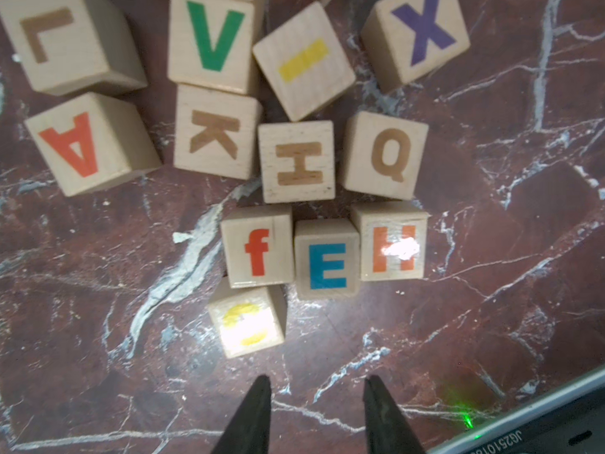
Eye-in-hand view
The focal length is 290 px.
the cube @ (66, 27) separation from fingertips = 148 millimetres
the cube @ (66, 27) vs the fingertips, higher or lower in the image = higher
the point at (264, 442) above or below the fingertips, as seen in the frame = below
